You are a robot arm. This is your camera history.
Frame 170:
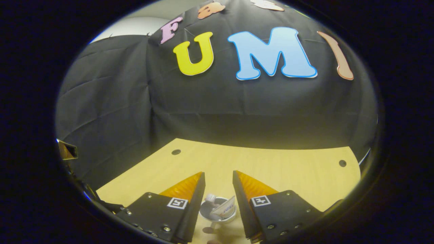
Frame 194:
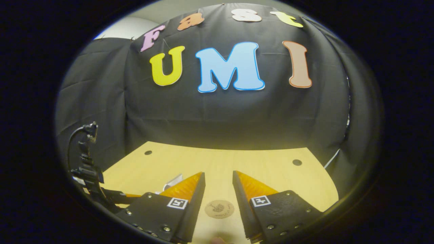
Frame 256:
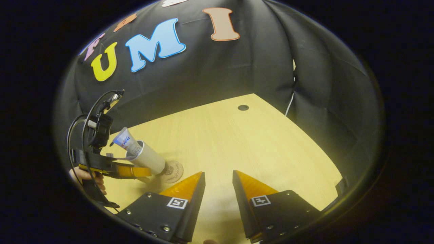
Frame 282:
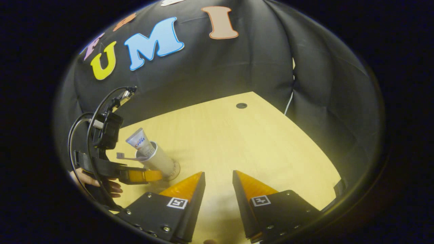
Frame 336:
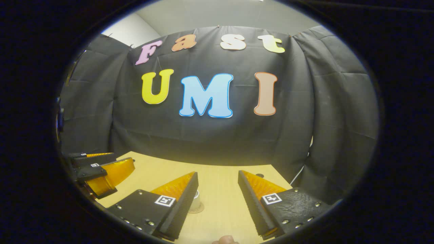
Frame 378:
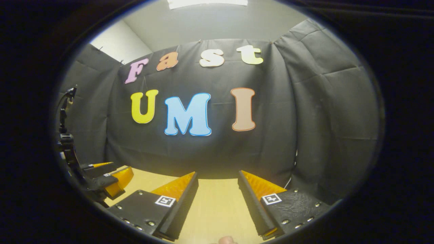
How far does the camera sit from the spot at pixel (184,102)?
Approximately 72.1 centimeters.

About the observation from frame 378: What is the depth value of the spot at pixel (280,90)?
Approximately 61.9 centimeters.

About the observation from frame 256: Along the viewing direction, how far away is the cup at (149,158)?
Approximately 22.1 centimeters.

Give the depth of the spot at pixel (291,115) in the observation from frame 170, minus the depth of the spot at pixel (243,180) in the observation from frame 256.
26.2 centimeters.

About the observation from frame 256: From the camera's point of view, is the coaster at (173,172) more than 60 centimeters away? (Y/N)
N.

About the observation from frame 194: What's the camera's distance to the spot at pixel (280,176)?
Approximately 34.4 centimeters.

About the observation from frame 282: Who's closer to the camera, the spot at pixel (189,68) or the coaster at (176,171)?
The coaster at (176,171).

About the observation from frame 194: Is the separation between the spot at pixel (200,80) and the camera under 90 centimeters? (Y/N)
Y.

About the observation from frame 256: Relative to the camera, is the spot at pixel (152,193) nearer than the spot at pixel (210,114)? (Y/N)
Y.

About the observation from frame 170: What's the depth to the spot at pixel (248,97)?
Approximately 44.6 centimeters.

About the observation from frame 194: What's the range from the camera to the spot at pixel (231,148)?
Approximately 61.3 centimeters.

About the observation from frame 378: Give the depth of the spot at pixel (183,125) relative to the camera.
Approximately 70.3 centimeters.

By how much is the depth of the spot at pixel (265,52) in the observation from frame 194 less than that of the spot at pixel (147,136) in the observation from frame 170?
38.6 centimeters.

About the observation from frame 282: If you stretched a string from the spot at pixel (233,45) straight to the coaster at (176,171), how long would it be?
Approximately 66.0 centimeters.

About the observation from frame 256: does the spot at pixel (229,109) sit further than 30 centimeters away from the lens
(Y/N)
Y.

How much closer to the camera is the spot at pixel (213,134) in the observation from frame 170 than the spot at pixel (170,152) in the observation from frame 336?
9.4 centimeters.

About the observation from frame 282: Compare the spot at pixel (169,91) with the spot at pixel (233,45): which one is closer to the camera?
The spot at pixel (233,45).

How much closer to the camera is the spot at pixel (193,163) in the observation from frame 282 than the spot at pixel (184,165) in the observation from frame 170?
13.0 centimeters.

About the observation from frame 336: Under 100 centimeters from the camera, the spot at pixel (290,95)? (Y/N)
Y.

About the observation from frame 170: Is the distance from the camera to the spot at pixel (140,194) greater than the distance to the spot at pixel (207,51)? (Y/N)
N.

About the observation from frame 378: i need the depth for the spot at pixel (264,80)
Approximately 67.9 centimeters.

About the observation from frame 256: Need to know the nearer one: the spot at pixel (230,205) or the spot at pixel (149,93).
The spot at pixel (230,205).

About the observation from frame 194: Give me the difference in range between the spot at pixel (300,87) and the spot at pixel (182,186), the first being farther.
Approximately 29.1 centimeters.

